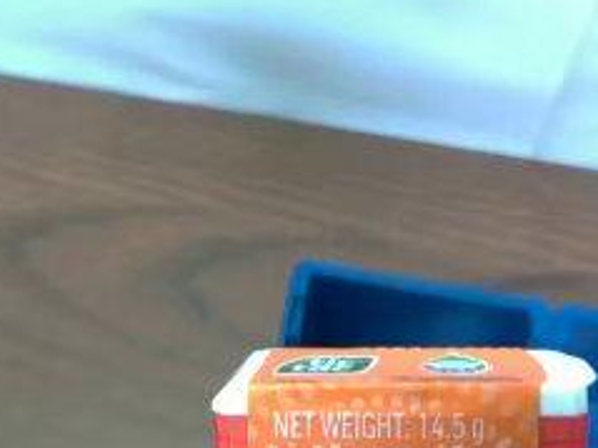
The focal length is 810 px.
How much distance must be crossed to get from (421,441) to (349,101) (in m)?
0.351

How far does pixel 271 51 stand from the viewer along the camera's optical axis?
0.394m

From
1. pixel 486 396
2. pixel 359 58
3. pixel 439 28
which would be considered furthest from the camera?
pixel 359 58

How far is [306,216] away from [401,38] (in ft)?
0.330

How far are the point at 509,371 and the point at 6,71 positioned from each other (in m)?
0.427

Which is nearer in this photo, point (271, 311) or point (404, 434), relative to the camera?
point (404, 434)

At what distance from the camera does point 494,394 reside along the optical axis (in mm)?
71

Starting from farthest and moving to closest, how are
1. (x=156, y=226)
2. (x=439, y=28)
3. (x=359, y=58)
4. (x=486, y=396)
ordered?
(x=156, y=226)
(x=359, y=58)
(x=439, y=28)
(x=486, y=396)

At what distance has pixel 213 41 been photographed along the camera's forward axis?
1.299ft

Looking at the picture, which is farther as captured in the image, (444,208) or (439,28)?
(444,208)

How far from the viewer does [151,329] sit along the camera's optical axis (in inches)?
15.09

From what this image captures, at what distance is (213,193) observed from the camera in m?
0.419

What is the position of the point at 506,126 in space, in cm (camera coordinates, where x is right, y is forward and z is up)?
(10.5, 40.3, 4.9)

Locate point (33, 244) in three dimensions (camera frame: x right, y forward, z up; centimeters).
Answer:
(-12.7, 40.7, -1.0)

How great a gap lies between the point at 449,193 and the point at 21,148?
221 mm

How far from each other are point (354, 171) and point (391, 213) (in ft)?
0.103

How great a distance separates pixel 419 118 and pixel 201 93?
11.4cm

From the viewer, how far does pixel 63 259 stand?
1.320ft

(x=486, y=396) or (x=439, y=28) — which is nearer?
(x=486, y=396)

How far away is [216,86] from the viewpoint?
427 mm

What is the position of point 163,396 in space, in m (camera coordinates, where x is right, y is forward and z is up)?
(-0.059, 0.367, -0.077)

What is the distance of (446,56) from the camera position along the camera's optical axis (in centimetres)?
36.8

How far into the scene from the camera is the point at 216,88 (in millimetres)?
429
